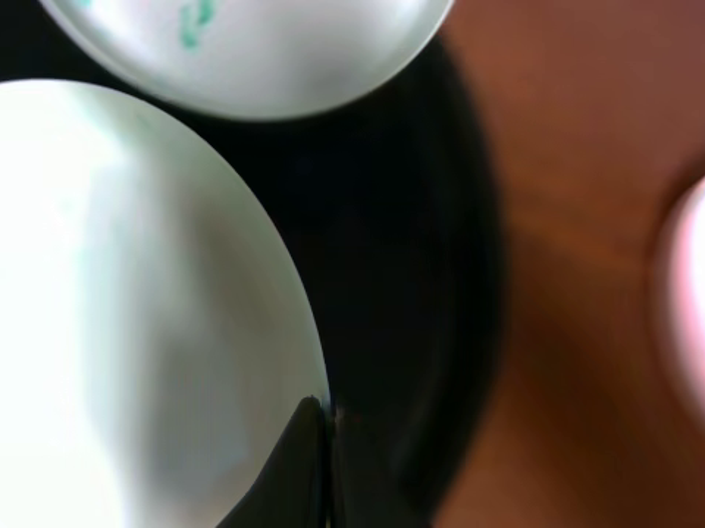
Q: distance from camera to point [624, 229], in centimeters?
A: 27.3 cm.
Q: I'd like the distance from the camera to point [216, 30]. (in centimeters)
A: 20.5 cm.
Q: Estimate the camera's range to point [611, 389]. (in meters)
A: 0.251 m.
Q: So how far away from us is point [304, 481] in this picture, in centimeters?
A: 6.7 cm.
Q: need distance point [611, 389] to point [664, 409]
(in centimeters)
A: 3.6 cm.
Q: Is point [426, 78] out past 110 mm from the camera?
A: Yes.
